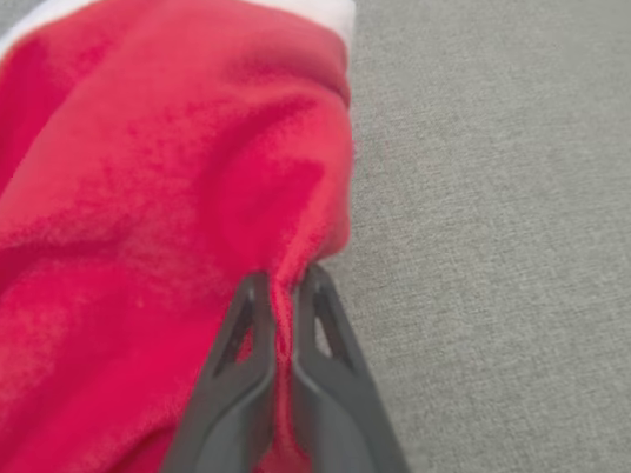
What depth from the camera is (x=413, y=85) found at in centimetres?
20.7

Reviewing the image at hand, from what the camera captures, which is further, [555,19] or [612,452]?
[555,19]

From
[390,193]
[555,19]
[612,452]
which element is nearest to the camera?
[612,452]

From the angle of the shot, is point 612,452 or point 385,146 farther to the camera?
point 385,146

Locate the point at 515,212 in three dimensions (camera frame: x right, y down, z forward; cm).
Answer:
(6.1, -0.7, 18.4)

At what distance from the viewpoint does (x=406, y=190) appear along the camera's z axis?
187mm

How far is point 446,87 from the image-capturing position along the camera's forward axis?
0.678ft

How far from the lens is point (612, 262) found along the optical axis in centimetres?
17.5

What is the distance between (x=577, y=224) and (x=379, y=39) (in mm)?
97

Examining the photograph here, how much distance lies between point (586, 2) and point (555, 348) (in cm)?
14.7

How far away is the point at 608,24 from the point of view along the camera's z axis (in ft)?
0.746

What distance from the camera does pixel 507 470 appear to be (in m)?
0.148

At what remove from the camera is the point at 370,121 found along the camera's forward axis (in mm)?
200

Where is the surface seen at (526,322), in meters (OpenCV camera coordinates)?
(0.058, 0.024, 0.167)

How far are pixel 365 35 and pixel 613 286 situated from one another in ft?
0.398

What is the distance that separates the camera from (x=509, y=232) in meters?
0.180

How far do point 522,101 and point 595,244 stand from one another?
0.056 metres

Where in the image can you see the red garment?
(111, 234)
